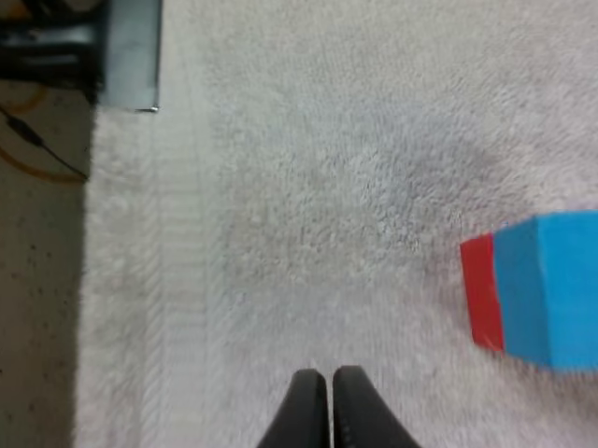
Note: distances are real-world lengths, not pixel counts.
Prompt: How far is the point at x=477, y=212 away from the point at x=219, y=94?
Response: 0.117 metres

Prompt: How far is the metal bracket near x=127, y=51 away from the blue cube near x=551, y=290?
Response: 0.193 metres

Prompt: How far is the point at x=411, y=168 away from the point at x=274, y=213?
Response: 0.059 metres

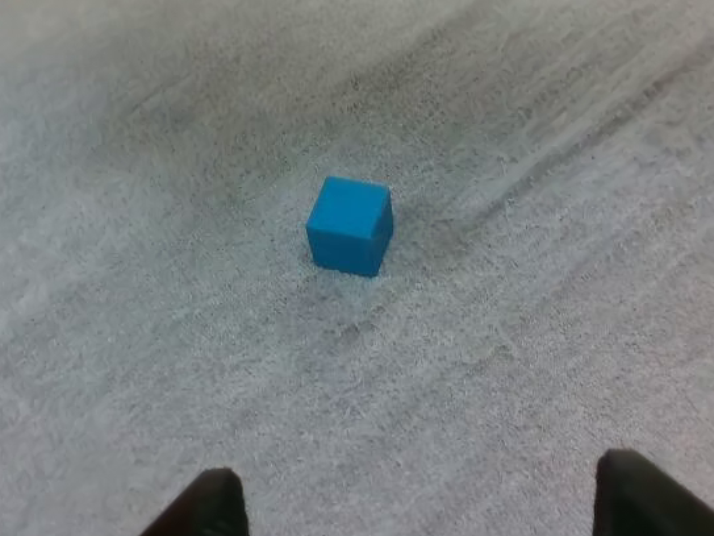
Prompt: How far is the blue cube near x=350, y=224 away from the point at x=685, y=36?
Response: 0.300 metres

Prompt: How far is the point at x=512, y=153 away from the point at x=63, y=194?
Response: 0.295 metres

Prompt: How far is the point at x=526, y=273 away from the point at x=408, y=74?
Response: 0.187 metres

